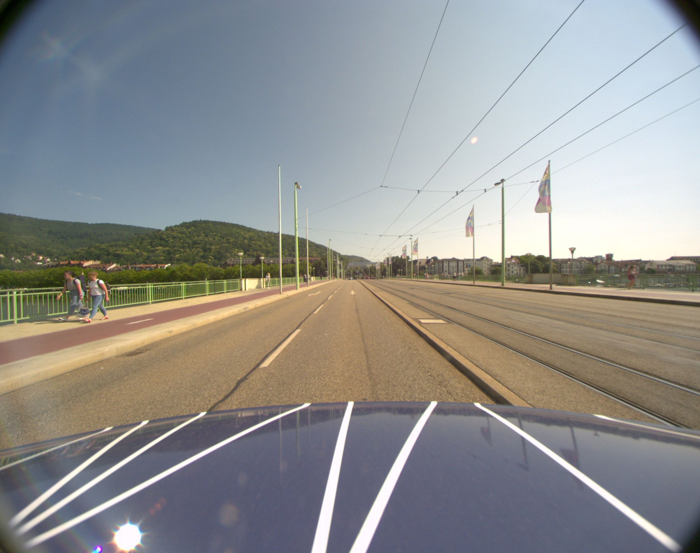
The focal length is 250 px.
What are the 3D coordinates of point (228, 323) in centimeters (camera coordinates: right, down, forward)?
(-454, 163, 912)

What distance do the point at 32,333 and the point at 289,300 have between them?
1140 centimetres

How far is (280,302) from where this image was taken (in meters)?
16.0

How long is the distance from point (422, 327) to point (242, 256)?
64.8 feet

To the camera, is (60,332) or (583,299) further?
(583,299)

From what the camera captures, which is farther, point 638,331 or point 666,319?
point 666,319

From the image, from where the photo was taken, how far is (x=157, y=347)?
20.1 feet

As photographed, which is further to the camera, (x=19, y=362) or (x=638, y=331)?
(x=638, y=331)

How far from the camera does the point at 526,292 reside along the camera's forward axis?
800 inches

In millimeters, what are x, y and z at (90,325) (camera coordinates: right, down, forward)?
(-8292, 1473, 7828)

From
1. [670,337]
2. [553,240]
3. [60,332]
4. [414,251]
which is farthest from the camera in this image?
[414,251]

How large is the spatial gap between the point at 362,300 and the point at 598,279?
65.4 feet

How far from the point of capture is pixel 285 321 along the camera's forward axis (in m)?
9.07

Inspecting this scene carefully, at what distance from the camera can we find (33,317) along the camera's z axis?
782 centimetres

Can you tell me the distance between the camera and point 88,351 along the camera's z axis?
206 inches

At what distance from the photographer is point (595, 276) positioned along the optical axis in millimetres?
20156

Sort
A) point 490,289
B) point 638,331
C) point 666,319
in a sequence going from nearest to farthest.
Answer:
point 638,331
point 666,319
point 490,289

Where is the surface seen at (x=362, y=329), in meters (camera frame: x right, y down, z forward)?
(0.34, 1.50, 7.39)

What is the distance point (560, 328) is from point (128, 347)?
10825 millimetres

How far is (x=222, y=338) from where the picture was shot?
273 inches

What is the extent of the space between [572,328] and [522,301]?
290 inches

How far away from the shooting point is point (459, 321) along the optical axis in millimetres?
7901

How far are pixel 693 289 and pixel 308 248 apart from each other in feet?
100
